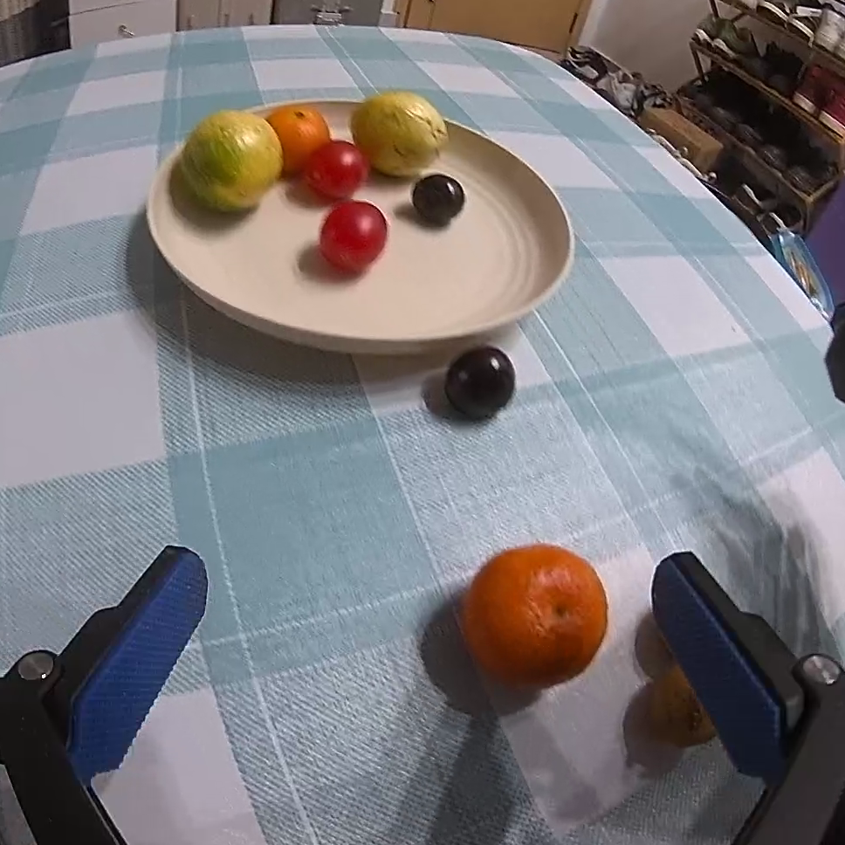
[request] What's the length of the vector from the red tomato at <353, 230> to the cream plate at <470, 277>?
A: 16cm
B: 4cm
C: 10cm
D: 6cm
[reply] D: 6cm
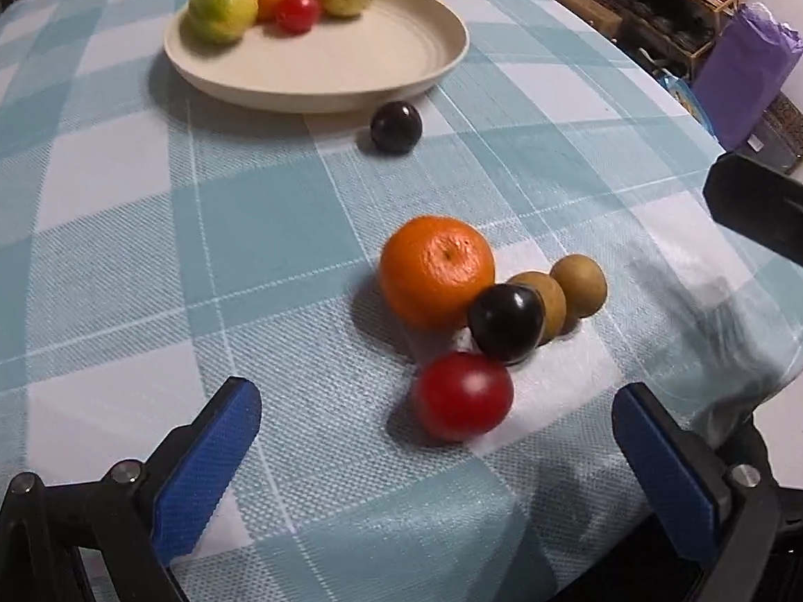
[request] What's the length of the vector from the plate at <409, 39> to the red tomato at <463, 395>?
A: 25cm
B: 15cm
C: 9cm
[reply] A: 25cm
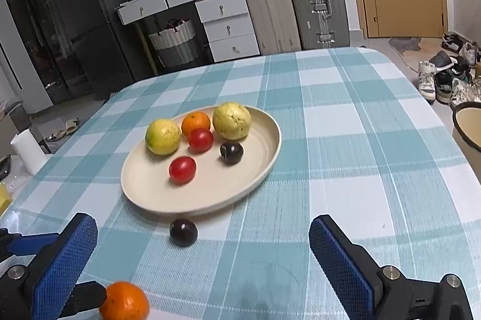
[request] What's the length of the vector from the tomato at <183, 169> to the cream plate at <217, 184>?
A: 4cm
B: 6cm
[reply] A: 4cm
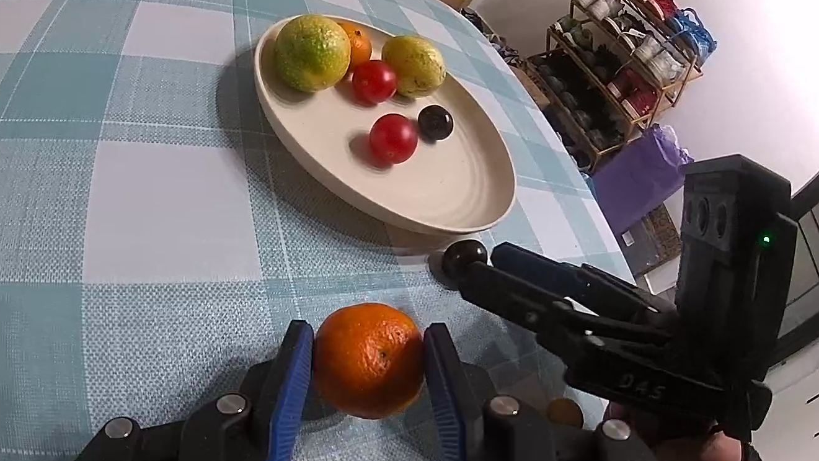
[request] What's the length of the vector from the red tomato at <394, 134> to the cream plate at <455, 184>?
A: 7cm
B: 11cm
[reply] A: 7cm
